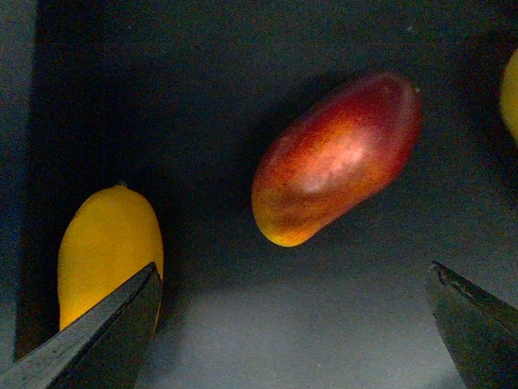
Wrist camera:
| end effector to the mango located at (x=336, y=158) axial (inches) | 3 |
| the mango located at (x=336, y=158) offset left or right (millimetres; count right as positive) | 30 |
